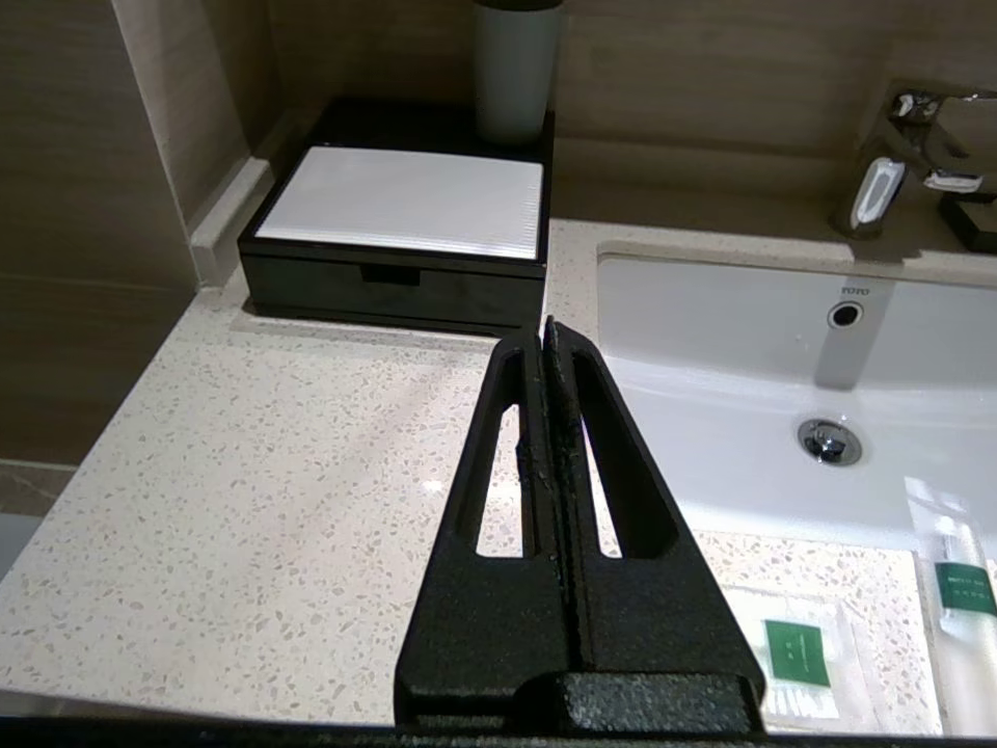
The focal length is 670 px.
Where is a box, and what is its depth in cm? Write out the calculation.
Pixel: (397, 240)
Edge pixels: (264, 201), (548, 227)
Apparent span = √((548 - 264)² + (227 - 201)²) = 285 px
Actual span ≈ 21.1 cm
Depth = focal length · actual span / apparent span = 670 · 21.1 / 285 = 49.6 cm
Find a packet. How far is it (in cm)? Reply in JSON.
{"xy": [799, 655], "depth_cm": 32.8}
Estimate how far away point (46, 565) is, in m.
0.354
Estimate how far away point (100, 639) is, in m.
0.328
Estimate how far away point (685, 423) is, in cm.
63.4
